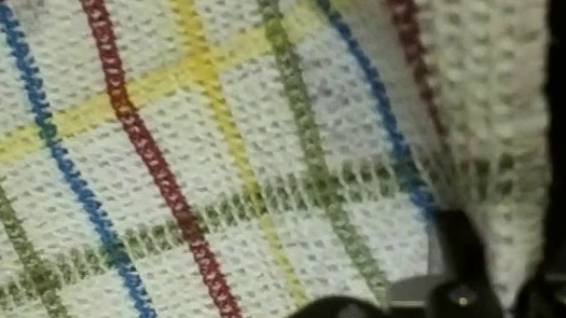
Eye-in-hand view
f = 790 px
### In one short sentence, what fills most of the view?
A whitish item with coloured stripes fills most of the view.

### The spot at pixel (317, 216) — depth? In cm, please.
20.1cm

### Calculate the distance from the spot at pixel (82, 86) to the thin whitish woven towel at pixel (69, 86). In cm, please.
0.4cm

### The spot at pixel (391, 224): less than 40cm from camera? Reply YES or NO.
YES

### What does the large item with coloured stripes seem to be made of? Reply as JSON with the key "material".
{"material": "woven fabric"}

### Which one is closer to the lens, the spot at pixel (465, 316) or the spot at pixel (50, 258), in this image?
The spot at pixel (465, 316)

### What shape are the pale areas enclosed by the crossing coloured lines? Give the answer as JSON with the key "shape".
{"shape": "four-sided"}

